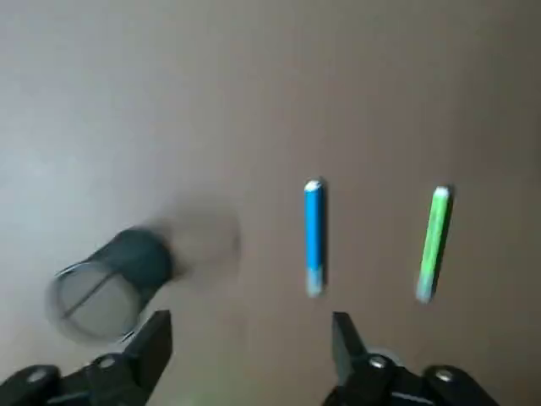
[request] What's the additional depth of the spot at pixel x=221, y=367 compared with the spot at pixel x=142, y=249 (mm)?
[reply] 83 mm
[request] I want to know how far the blue marker located at x=314, y=237 is from the camera. In mm, please.
[reply] 370 mm
[request] Estimate how far from the lens the spot at pixel x=501, y=369 is. In mm, please.
[reply] 415 mm
[request] how far between the blue marker located at x=314, y=237 and the spot at pixel x=205, y=277
In mm, please.
[reply] 142 mm
[request] In the actual world, the spot at pixel x=142, y=249 is how far from the spot at pixel x=302, y=266 (mm)?
[reply] 183 mm
[request] Distance of the spot at pixel x=496, y=353 from the lens (mm)?
[reply] 408 mm
[request] Distance of the spot at pixel x=205, y=277 from the lens (mm)?
[reply] 401 mm
